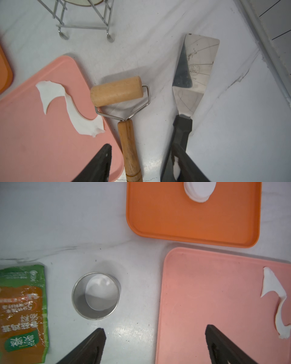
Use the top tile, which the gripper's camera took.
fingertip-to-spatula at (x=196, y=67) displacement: right: 109 mm, up: 35 mm, forward: 140 mm
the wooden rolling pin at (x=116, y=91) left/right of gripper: left
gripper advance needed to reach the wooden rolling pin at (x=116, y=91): 94 mm
